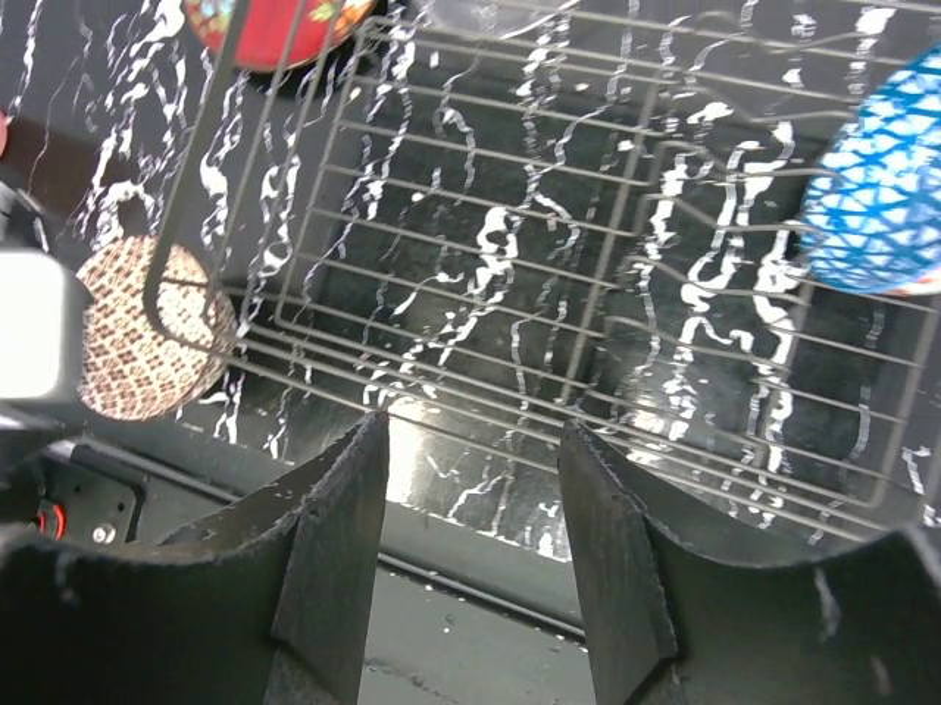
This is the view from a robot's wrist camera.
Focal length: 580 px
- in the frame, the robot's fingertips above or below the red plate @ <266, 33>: below
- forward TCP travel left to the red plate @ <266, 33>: 0.360 m
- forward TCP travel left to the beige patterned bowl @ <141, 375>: 0.161 m
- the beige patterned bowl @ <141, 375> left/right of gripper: left
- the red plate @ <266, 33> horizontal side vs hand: left
